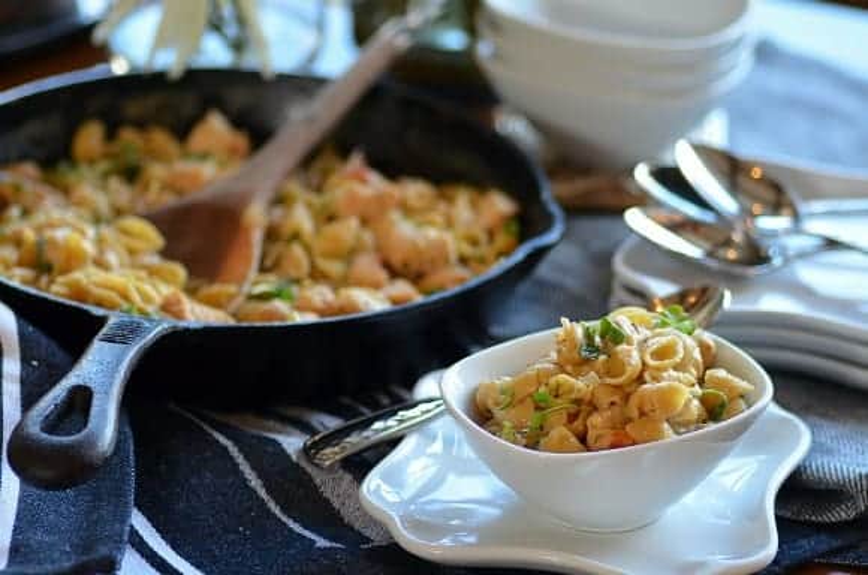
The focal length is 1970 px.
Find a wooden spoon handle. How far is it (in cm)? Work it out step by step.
Location: (332, 102)
Opposite edges: (255, 198), (431, 11)
Apparent size = √((431 − 255)² + (198 − 11)²) = 257 px
True size ≈ 13.7 cm
Depth = focal length × true size / apparent size = 1970 × 13.7 / 257 = 105.0 cm
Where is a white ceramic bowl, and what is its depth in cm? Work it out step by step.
Location: (605, 470)
Opposite edges: (458, 426), (719, 461)
Apparent size = √((719 − 458)² + (461 − 426)²) = 263 px
True size ≈ 9.9 cm
Depth = focal length × true size / apparent size = 1970 × 9.9 / 263 = 74.2 cm
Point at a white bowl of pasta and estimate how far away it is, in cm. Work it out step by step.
Location: (602, 399)
Opposite edges: (458, 423), (766, 405)
Apparent size = √((766 − 458)² + (423 − 405)²) = 309 px
True size ≈ 11.7 cm
Depth = focal length × true size / apparent size = 1970 × 11.7 / 309 = 74.6 cm
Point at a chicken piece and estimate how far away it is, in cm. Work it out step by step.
Location: (413, 246)
Opposite edges: (374, 232), (455, 259)
Apparent size = √((455 − 374)² + (259 − 232)²) = 85 px
True size ≈ 4.2 cm
Depth = focal length × true size / apparent size = 1970 × 4.2 / 85 = 97.3 cm
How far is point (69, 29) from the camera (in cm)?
121.7
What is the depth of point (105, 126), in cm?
107.1
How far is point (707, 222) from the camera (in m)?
0.964
